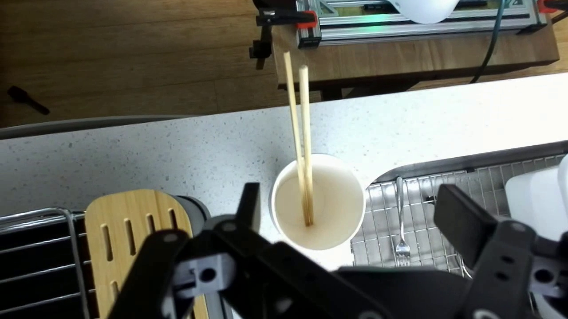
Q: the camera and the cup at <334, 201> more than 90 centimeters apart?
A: No
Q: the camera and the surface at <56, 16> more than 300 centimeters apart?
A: No
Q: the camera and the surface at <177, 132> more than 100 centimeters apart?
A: No
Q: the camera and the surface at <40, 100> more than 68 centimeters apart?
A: Yes
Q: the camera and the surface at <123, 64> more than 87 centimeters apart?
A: Yes
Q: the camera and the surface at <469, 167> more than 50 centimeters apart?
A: Yes
